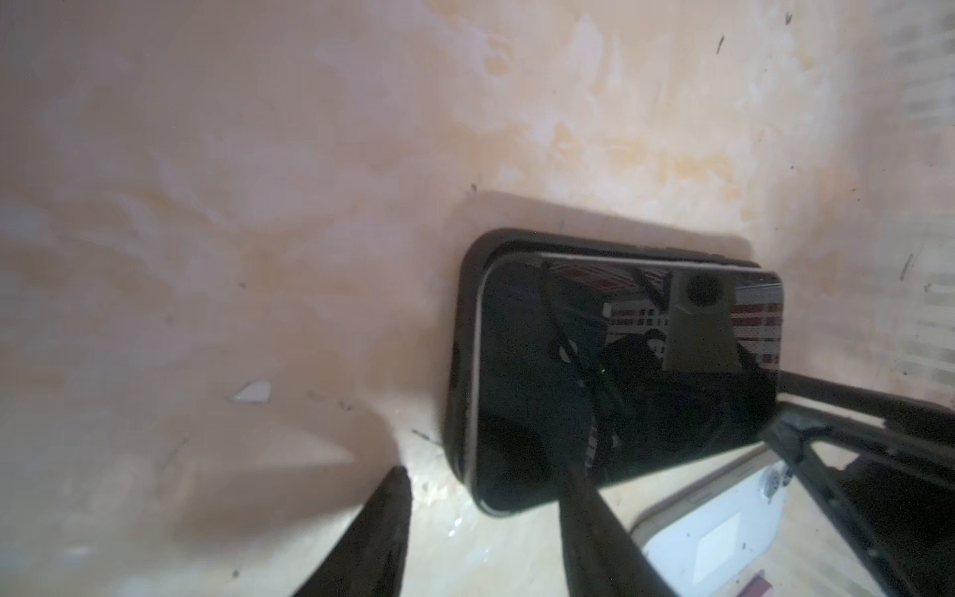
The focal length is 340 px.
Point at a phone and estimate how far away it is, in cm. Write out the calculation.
Location: (615, 359)
Edges: (603, 484), (626, 246)
Span in the image = sqrt((626 - 603)^2 + (484 - 246)^2) = 239 px
Physical span: about 7.6 cm
Depth = focal length * physical span / span in the image = 340 * 7.6 / 239 = 10.8 cm
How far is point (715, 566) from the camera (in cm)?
19.2
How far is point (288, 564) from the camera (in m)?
0.089
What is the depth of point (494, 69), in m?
0.090
